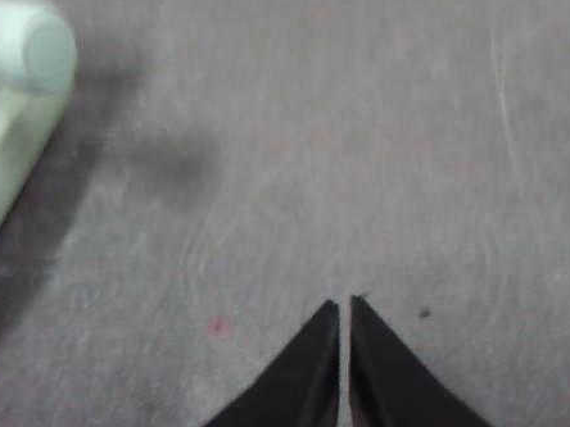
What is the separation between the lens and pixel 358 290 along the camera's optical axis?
264mm

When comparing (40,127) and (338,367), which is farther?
(40,127)

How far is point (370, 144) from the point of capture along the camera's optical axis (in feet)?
1.141

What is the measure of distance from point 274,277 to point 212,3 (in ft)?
1.118

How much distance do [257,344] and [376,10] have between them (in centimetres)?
35.2

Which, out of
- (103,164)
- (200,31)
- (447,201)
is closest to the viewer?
(447,201)

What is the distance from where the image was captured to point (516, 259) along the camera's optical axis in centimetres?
26.9

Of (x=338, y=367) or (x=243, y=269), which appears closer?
(x=338, y=367)

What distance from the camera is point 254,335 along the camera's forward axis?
0.823ft

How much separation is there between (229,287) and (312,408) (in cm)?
18.8

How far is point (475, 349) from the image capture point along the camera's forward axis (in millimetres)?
236

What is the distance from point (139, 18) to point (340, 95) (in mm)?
217

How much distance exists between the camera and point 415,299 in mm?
258

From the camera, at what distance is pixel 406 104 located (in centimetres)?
37.8

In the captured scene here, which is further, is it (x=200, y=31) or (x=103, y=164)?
(x=200, y=31)

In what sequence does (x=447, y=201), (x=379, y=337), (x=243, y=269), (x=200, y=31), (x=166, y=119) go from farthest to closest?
(x=200, y=31)
(x=166, y=119)
(x=447, y=201)
(x=243, y=269)
(x=379, y=337)

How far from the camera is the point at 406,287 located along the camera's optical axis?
26.3 centimetres

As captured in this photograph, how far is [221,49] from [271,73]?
0.058 meters

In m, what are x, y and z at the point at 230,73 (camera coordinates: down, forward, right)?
(-0.103, 0.424, -0.040)

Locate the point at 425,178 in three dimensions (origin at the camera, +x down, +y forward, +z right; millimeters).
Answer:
(-19, 319, 79)

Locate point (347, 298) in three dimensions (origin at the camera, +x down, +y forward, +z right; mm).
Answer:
(38, 261, 28)

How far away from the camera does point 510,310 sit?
248mm

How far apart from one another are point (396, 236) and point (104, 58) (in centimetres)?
28.6
